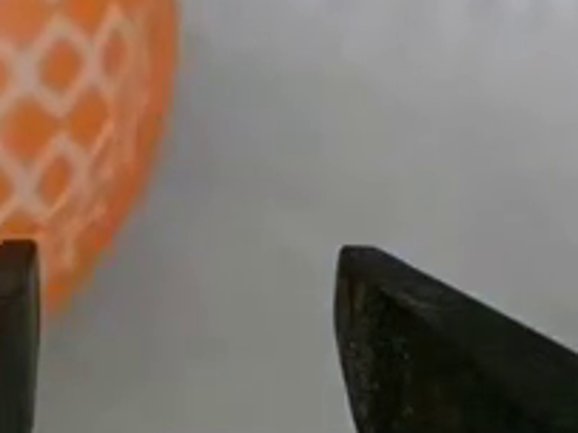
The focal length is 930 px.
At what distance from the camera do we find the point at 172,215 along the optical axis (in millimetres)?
219

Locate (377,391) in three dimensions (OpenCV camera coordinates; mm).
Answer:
(8, 17, 96)

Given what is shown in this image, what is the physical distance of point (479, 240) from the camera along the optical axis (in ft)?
0.763

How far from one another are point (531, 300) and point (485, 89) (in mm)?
51

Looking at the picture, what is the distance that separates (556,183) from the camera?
233mm

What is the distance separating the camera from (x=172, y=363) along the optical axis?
0.225m

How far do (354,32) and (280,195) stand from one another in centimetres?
4.2

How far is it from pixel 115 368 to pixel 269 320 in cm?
3.9

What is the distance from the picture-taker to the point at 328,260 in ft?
0.745

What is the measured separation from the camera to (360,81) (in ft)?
0.727

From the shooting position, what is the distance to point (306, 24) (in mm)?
217

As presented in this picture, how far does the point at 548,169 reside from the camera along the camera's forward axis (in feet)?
0.761

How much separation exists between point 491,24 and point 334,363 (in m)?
0.088

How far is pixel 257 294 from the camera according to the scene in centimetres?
22.6

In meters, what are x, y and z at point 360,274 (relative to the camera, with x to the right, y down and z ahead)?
(0.007, 0.006, 0.099)

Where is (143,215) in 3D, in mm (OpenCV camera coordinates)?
(-35, 0, 217)

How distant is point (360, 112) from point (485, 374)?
0.152 metres
